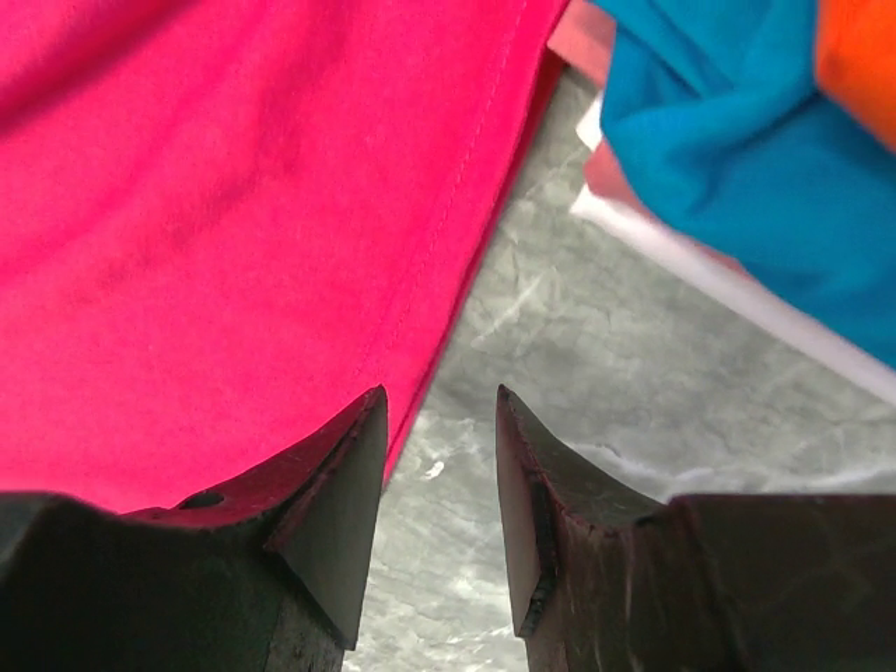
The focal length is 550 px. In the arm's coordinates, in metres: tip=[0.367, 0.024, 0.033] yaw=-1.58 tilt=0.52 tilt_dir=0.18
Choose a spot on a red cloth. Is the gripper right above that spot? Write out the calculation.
Red cloth: pixel (249, 188)
Where the gripper would land: (450, 368)
Error right in the picture ≈ -0.054 m
Error up in the picture ≈ 0.055 m
Picture right, in the arm's axes = (cos(yaw), sin(yaw)) = (cos(-1.58), sin(-1.58)) = (-0.009, -1.000)
Picture up, in the arm's axes = (-sin(yaw), cos(yaw)) = (1.000, -0.009)
Move = error right * picture right + error up * picture up = -0.054 * (-0.009, -1.000) + 0.055 * (1.000, -0.009) = (0.055, 0.054) m
Target = tip + move = (0.367, 0.024) + (0.055, 0.054) = (0.422, 0.078) m
Length of the move = sqrt(0.055^2 + 0.054^2) = 0.077 m
Lined up (within 0.02 m)? 0.077 >= 0.02, so no
